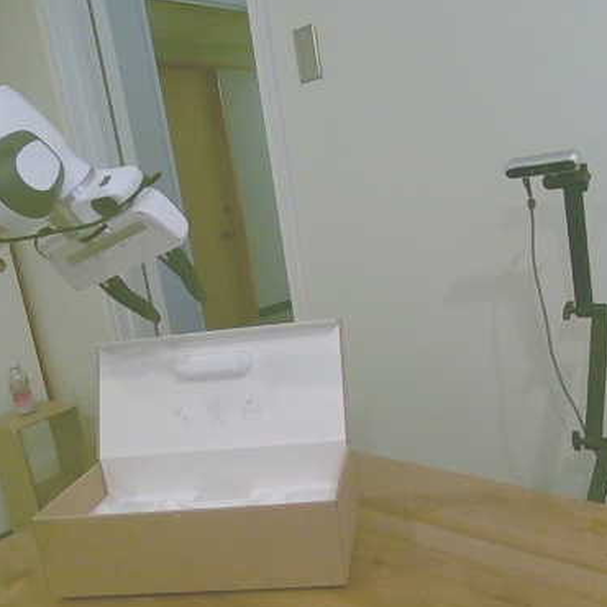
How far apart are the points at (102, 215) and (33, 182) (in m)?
0.11
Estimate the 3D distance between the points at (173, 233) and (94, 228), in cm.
9.6
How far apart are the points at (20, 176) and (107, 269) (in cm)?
20.9
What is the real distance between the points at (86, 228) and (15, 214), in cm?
11.9
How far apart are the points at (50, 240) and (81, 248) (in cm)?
4.8
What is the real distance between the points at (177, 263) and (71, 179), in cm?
16.1
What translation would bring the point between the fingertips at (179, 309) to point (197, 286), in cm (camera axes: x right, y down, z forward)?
3.3, -2.9, -3.5
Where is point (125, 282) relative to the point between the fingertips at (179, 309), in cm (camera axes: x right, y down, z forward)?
-6.9, -3.5, -2.2
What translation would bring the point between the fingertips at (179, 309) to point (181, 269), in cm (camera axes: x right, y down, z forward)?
1.8, -4.7, -6.7
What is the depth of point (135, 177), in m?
0.77
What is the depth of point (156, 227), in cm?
79.2
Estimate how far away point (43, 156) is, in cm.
69.0
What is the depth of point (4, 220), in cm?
66.6
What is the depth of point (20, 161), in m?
0.66
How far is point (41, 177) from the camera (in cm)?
67.9
